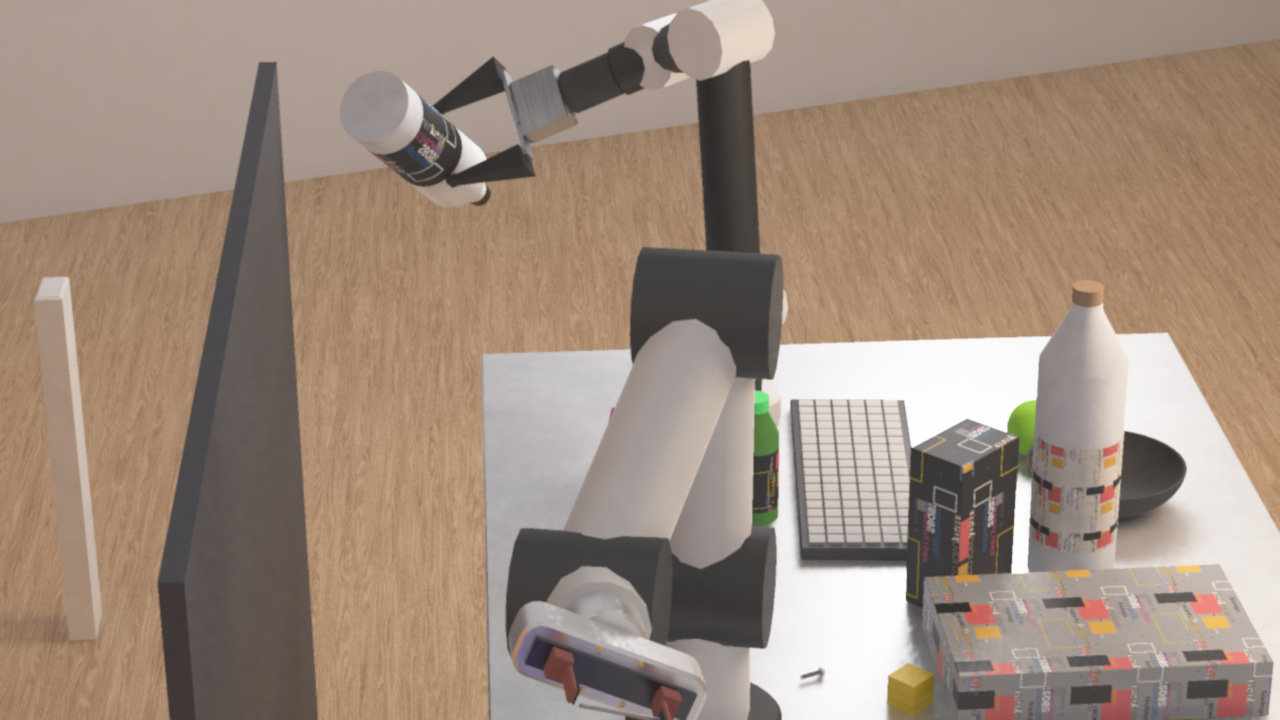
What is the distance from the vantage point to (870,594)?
2.841 metres

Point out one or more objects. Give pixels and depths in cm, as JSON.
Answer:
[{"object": "box", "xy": [1096, 645], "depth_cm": 263.4}, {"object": "bottle", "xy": [1078, 440], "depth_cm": 278.1}]

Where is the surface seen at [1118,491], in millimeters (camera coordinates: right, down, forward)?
(477, 131, 2833)

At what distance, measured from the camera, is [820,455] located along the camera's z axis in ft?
10.131

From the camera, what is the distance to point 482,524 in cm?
437.7

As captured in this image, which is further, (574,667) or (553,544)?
(553,544)

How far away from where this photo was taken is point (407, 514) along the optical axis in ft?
14.465

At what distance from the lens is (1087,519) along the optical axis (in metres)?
2.817

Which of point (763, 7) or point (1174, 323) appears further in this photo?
point (1174, 323)

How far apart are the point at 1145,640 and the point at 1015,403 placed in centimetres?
63.6

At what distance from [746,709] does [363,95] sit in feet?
3.446

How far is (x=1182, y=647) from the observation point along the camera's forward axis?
263.0 centimetres

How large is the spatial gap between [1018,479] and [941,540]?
32.5 cm

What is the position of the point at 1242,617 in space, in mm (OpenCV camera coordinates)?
(569, 243, 2679)

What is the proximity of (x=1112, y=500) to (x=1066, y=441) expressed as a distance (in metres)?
0.088

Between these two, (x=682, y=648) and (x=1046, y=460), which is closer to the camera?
(x=682, y=648)

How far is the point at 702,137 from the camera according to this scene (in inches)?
120.83

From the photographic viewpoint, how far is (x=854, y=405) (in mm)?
3199
